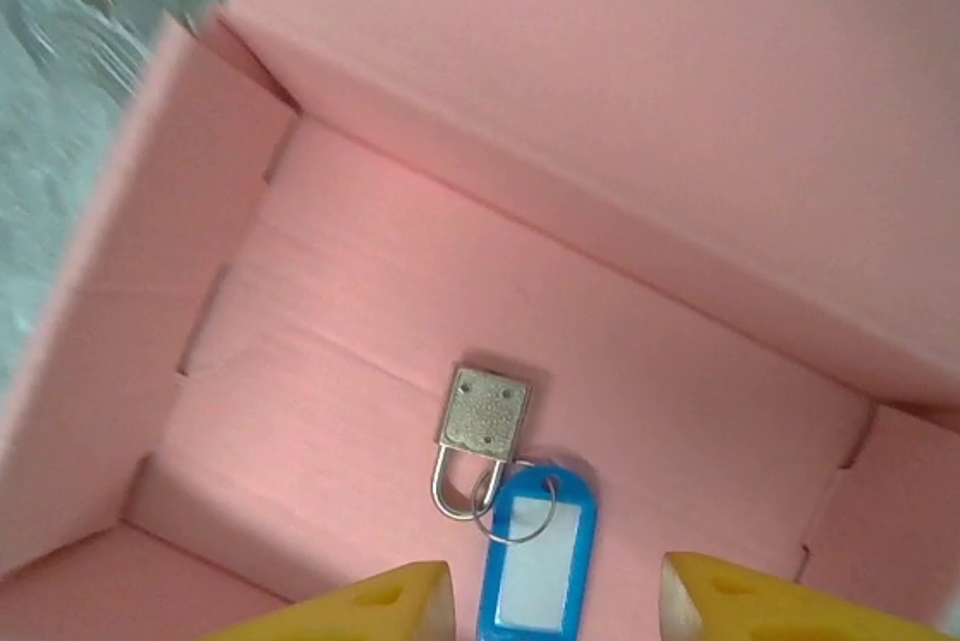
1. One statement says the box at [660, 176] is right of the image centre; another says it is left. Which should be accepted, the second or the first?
the first
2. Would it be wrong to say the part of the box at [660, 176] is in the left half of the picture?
yes
